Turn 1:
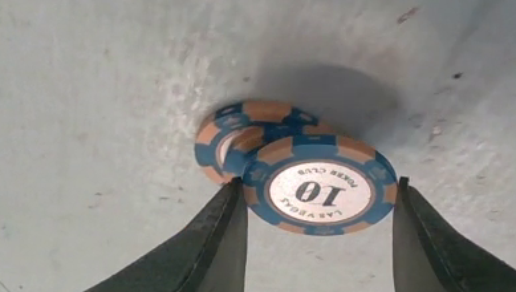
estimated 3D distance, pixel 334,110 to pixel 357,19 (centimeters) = 3.0
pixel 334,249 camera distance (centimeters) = 19.9
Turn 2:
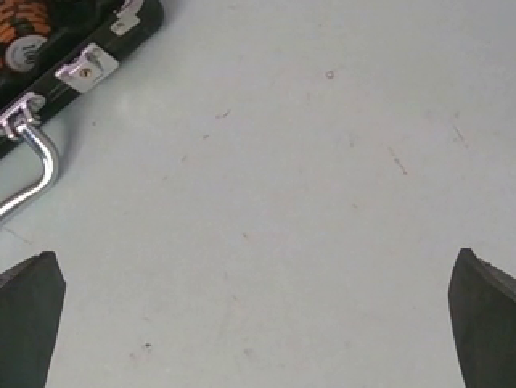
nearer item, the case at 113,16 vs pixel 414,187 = pixel 414,187
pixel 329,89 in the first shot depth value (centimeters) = 14.0
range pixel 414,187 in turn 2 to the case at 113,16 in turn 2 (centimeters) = 17.9
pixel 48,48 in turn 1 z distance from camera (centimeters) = 14.3
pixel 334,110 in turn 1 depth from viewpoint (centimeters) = 14.6
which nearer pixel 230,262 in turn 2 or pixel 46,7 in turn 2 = pixel 230,262 in turn 2
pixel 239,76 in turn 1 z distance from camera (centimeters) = 14.1
